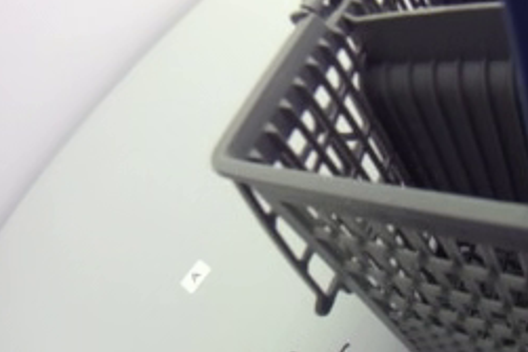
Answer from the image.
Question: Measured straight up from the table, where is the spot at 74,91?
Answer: 3.3cm.

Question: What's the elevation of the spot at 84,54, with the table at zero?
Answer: 5.6cm.

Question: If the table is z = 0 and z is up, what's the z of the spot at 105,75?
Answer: 1.5cm.

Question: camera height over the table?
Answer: 16.9cm.

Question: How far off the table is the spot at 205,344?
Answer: 0.0cm.

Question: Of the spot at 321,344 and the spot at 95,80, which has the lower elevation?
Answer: The spot at 321,344.

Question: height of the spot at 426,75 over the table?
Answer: 8.3cm.

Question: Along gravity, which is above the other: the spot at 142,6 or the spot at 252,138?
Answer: The spot at 252,138.

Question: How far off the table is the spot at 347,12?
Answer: 10.4cm.

